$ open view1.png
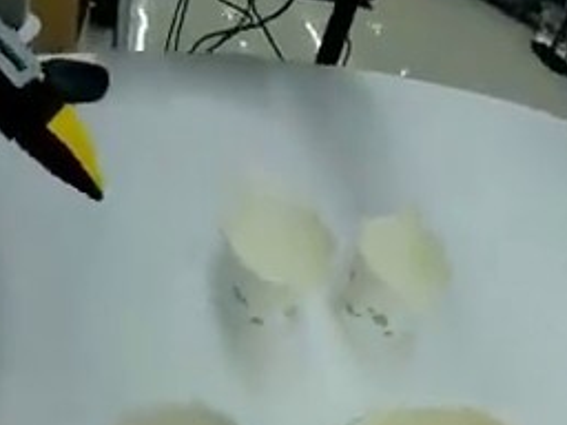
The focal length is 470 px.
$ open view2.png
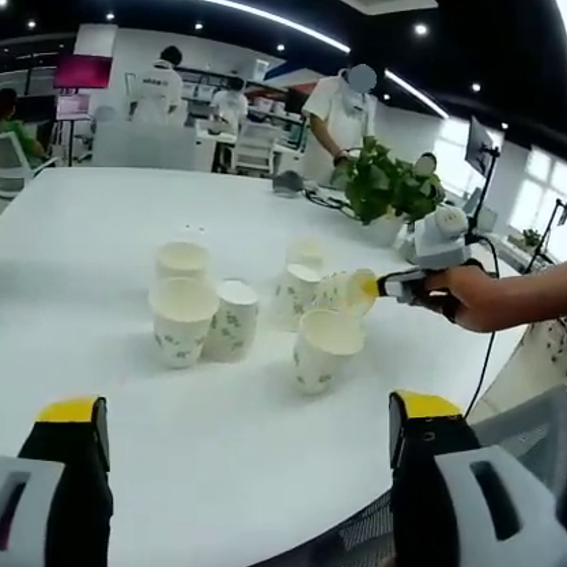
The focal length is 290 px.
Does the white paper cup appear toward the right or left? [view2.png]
left
